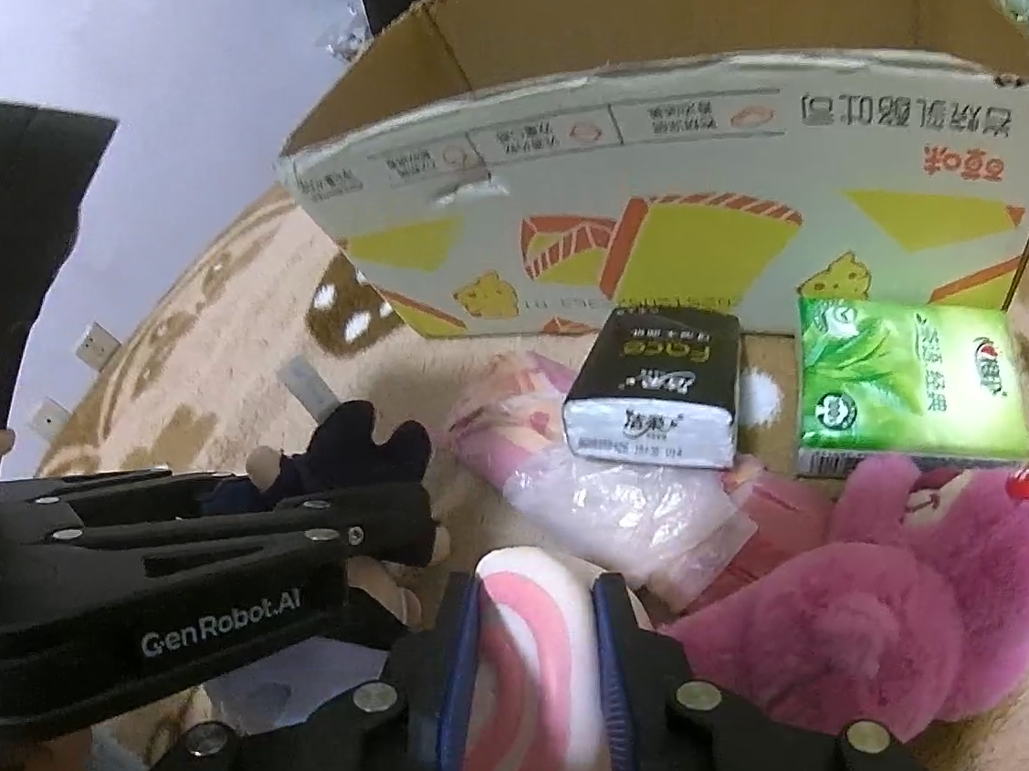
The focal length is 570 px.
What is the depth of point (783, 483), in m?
0.149
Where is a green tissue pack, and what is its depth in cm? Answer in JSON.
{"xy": [919, 381], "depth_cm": 13.3}
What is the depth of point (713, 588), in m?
0.141
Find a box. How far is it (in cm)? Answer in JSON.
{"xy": [656, 390], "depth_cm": 14.4}
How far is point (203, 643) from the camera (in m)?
0.076
